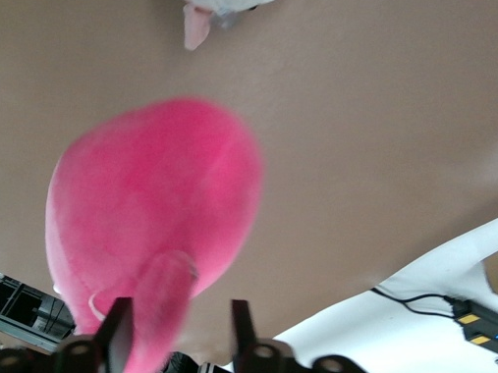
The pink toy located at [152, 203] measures 119 millimetres across.
